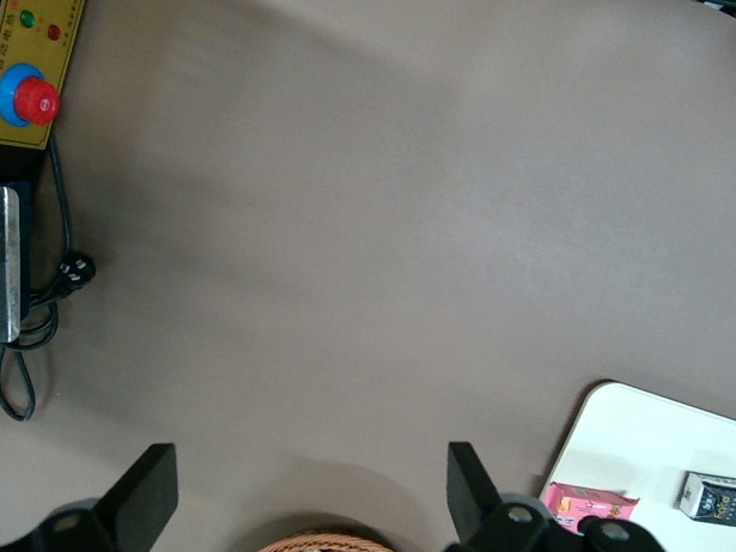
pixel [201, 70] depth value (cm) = 49.3
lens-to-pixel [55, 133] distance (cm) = 50.3
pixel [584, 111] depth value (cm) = 49.7
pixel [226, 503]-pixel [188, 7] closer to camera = pixel [188, 7]
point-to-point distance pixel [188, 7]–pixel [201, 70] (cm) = 6.3
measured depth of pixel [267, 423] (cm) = 55.3
